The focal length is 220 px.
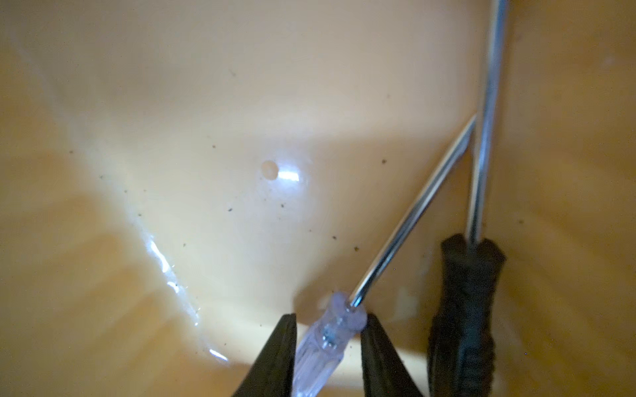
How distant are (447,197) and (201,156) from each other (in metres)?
0.086

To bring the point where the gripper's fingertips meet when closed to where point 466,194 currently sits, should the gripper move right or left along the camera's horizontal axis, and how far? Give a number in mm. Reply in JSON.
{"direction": "right", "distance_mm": 43}

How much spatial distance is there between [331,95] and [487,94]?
43mm

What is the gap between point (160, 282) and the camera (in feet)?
0.347

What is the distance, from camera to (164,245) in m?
0.103

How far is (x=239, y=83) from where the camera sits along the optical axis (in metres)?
0.071

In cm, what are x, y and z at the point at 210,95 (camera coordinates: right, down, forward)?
(-3.7, -3.2, 7.4)

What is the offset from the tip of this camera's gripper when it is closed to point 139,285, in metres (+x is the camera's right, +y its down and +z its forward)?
(-0.082, -0.015, 0.004)

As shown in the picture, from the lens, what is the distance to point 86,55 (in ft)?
0.249

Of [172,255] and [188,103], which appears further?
[172,255]

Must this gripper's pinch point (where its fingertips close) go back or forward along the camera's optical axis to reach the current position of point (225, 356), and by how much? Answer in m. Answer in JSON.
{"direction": "forward", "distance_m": 0.024}

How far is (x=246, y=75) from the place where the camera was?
2.75 inches

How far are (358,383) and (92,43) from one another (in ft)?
0.527

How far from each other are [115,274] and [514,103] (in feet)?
0.500

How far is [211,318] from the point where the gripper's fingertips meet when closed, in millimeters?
59

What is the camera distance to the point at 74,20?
2.83 inches

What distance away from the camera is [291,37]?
64 mm

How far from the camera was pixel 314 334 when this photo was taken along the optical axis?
93 millimetres

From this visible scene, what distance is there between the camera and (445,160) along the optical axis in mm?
66

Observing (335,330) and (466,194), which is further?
(335,330)

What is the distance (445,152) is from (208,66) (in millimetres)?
78

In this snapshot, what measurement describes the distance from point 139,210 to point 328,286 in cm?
8.7

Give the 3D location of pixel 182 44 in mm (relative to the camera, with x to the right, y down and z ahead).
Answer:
(-44, -45, 70)

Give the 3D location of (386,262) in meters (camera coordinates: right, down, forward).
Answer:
(0.024, 0.021, 0.081)
